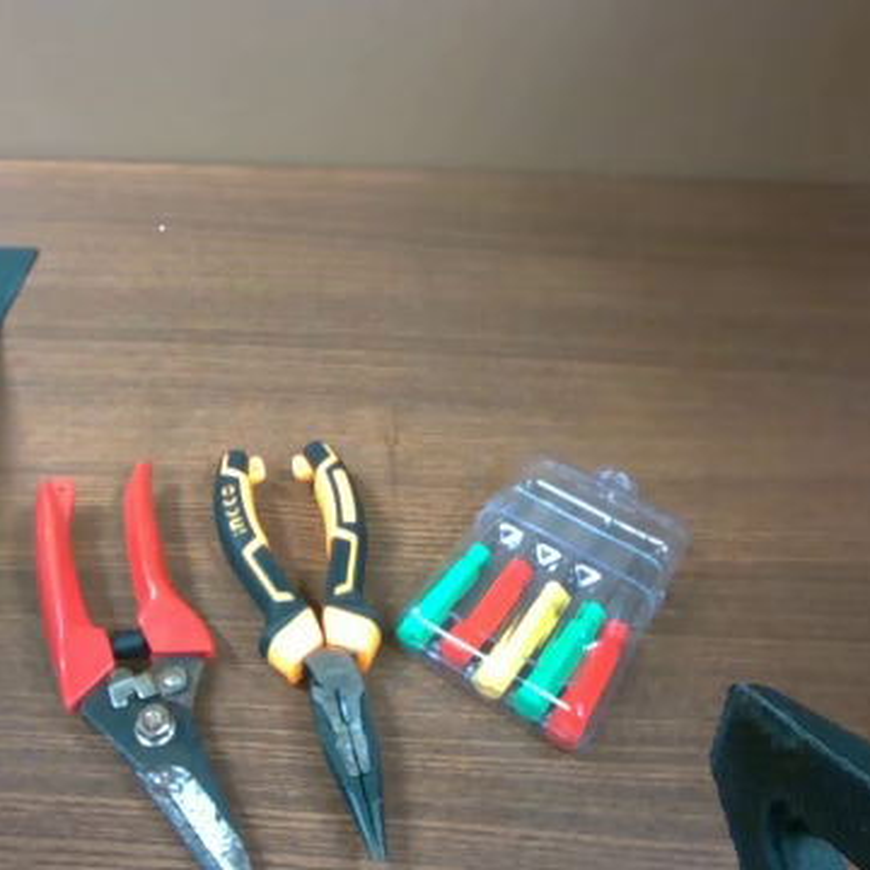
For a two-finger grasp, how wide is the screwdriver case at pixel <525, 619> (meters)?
0.072m
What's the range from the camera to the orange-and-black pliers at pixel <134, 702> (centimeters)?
24.3cm
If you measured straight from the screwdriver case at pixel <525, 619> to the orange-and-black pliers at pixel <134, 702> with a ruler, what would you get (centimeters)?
13.5cm
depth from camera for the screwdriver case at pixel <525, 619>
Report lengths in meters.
0.278m
